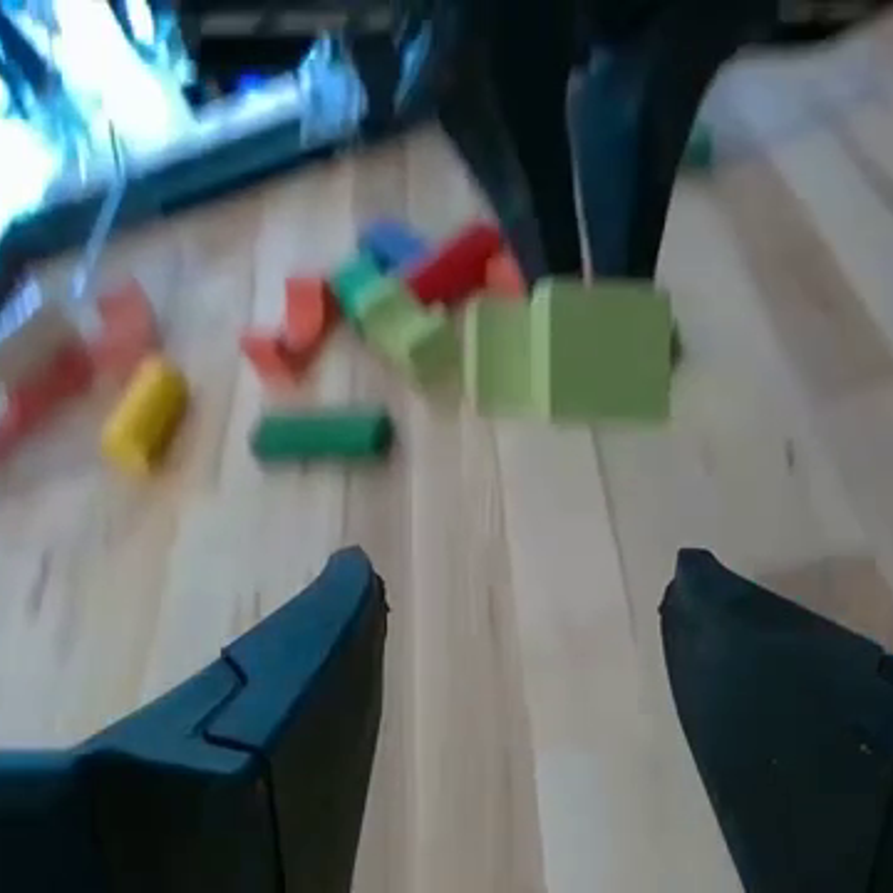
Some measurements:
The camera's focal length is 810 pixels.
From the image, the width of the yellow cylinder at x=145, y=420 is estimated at 3.4 centimeters.
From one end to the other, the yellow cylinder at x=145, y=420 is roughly 6.7 centimeters.
